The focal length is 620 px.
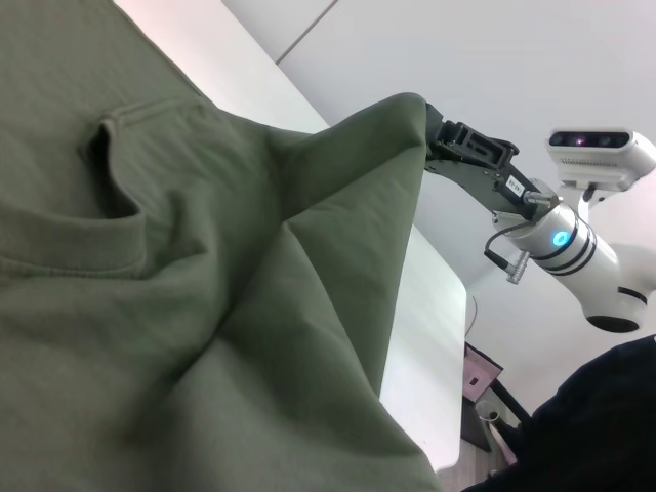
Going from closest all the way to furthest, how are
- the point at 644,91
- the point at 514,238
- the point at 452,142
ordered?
the point at 452,142 < the point at 514,238 < the point at 644,91

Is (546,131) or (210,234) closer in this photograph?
(210,234)

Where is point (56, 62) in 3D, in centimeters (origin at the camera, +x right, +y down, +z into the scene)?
(-16.4, -11.7, 39.2)

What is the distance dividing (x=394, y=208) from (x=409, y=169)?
0.147 ft

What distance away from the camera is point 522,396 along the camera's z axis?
2612 mm

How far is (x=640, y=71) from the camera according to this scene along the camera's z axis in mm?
767

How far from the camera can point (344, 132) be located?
488mm

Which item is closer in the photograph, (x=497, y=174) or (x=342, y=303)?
(x=342, y=303)

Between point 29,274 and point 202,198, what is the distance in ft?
0.51

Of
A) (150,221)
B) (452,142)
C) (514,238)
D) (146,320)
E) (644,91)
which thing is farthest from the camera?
(644,91)

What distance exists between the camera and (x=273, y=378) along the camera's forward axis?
29.2 centimetres

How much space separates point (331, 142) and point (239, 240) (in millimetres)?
132

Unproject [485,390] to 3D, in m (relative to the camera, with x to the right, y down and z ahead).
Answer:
(0.661, 0.565, 2.533)

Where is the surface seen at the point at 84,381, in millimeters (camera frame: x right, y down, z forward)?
(-92, 51, 244)

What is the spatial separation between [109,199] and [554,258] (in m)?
0.41

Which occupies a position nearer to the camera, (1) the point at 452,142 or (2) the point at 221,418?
(2) the point at 221,418

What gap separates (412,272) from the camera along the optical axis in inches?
27.84

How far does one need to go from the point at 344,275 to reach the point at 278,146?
0.20m

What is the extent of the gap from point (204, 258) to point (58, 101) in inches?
5.10

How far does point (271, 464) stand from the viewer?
0.25 m

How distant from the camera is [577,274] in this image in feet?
1.95

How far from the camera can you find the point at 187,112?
460 mm

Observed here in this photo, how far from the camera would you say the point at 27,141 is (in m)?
0.32
